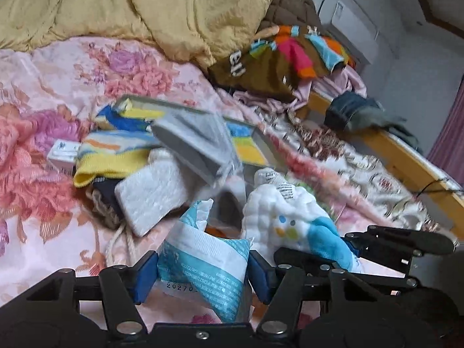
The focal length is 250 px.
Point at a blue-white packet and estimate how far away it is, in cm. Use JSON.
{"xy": [202, 268], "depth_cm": 12.0}
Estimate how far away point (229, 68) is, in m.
0.798
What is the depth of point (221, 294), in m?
0.115
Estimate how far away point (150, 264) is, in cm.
12.6
